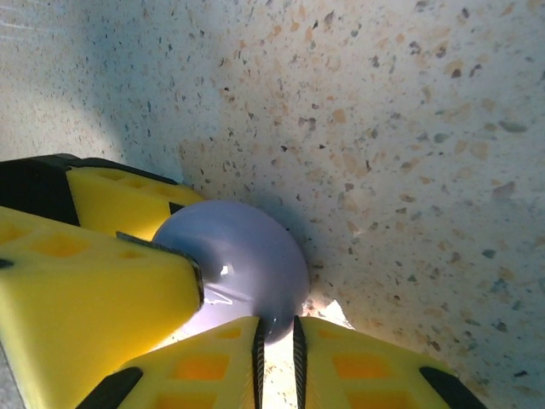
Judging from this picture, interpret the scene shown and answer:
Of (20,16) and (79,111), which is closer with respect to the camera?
(79,111)

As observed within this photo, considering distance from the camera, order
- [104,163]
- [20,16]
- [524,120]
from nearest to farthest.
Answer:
[524,120] → [104,163] → [20,16]

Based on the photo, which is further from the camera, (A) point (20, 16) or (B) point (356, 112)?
(A) point (20, 16)

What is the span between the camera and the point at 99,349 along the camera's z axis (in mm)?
67

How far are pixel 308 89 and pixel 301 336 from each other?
62mm

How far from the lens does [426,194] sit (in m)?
0.073

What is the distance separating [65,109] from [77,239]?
184 millimetres

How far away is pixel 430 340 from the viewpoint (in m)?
0.079

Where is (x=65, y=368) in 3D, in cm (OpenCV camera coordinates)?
(-4.0, 3.1, 6.3)

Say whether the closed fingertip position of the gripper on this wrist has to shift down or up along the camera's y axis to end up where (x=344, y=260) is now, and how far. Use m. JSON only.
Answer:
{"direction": "up", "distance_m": 0.020}

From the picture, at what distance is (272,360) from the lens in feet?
0.406

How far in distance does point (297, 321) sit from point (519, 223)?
0.172 ft

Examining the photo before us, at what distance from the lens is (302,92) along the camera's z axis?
8.9cm

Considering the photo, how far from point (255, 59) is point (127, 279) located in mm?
70

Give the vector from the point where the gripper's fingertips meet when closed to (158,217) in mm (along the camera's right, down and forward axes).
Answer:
(-41, -31, 23)

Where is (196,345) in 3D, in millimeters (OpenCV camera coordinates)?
(-17, 30, 71)

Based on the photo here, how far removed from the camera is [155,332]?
7.5 cm

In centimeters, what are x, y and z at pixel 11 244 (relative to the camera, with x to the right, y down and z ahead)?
(-5.7, 0.8, 7.1)

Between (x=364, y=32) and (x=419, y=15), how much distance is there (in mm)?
12

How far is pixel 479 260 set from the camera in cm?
6.8

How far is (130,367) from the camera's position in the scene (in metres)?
0.062

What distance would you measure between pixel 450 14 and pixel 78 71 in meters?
0.199

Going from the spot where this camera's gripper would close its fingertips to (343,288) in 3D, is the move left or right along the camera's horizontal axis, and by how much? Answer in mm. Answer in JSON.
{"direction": "right", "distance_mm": 18}

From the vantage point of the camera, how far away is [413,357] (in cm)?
6.5

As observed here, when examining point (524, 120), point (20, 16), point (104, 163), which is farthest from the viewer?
point (20, 16)

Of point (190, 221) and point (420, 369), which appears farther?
point (190, 221)

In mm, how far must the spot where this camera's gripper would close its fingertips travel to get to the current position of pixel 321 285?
18
